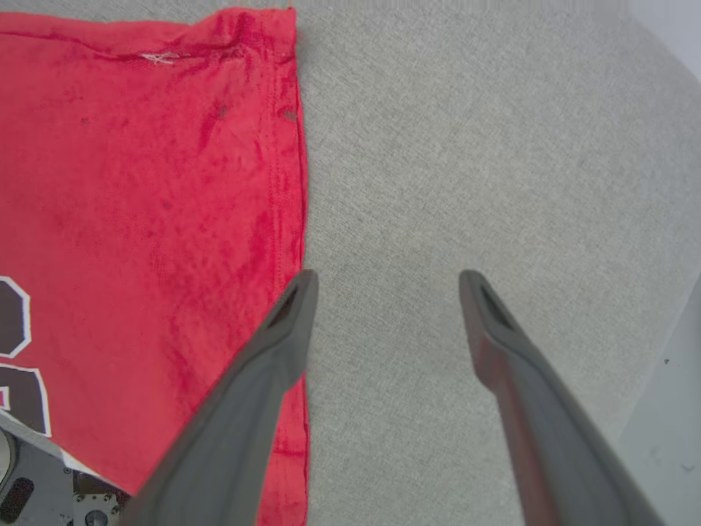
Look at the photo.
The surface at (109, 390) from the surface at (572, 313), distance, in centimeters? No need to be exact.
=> I get 31cm.
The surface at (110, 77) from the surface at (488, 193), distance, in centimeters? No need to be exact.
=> I get 23cm.
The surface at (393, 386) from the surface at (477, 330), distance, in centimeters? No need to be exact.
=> I get 16cm.
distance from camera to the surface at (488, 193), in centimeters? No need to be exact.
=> Estimated at 23cm.
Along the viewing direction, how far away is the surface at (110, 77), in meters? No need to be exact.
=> Maybe 0.20m.
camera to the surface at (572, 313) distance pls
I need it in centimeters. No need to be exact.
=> 25cm, roughly.
